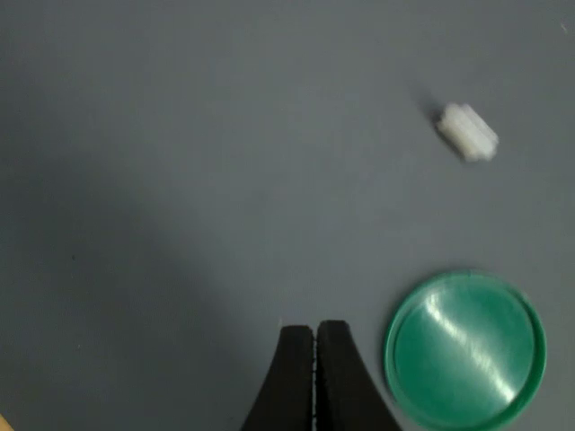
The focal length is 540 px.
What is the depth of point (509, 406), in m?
0.30
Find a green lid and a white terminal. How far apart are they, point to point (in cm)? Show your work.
Green lid: at (464, 347), depth ≈ 29.6 cm
White terminal: at (468, 133), depth ≈ 27.3 cm
Offset in the image plane ≈ 11.2 cm
Depth offset = 29.6 − 27.3 = 2.3 cm
Straight-line distance = √(offset in the image plane² + depth offset²) = √(11.2² + 2.3²) = 11.4 cm
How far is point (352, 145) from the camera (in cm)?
29.2
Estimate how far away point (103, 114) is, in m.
0.29
